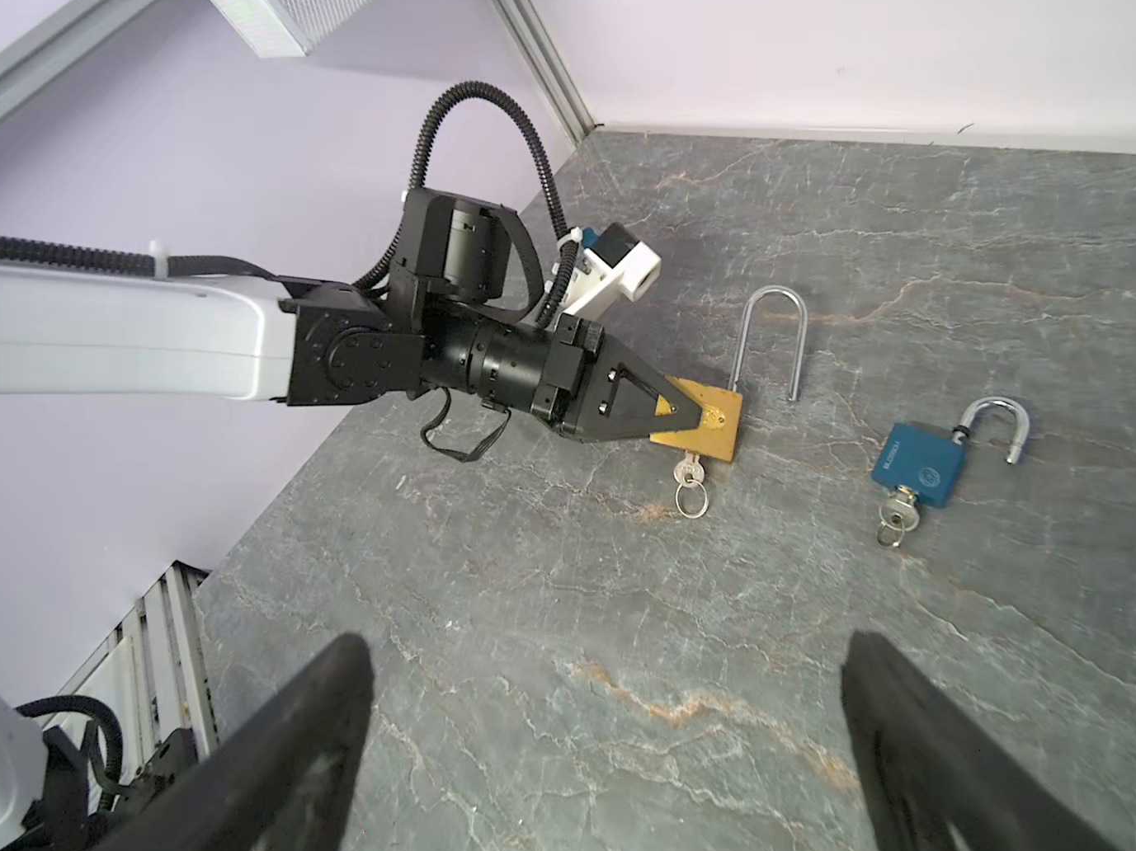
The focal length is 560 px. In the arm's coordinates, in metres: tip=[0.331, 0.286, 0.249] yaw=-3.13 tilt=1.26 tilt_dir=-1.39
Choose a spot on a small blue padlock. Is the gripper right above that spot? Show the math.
Small blue padlock: at (919, 461)
Going straight down, the gripper lands at: (848, 809)
Gap right in the image ~ 0.083 m
Gap up in the image ~ 0.138 m
Image right, in the arm's axes = (cos(yaw), sin(yaw)) = (cos(-3.13), sin(-3.13)) = (-1.000, -0.012)
Image up, in the arm's axes = (-sin(yaw), cos(yaw)) = (0.012, -1.000)
Move = gap right * image right + gap up * image up = 0.083 * (-1.000, -0.012) + 0.138 * (0.012, -1.000) = (-0.081, -0.139) m
Goal = tip + move = (0.331, 0.286) + (-0.081, -0.139) = (0.250, 0.147) m
Distance to move = sqrt((-0.081)**2 + (-0.139)**2) = 0.161 m
Lined up (within 0.02 m)? 0.161 >= 0.02, so no
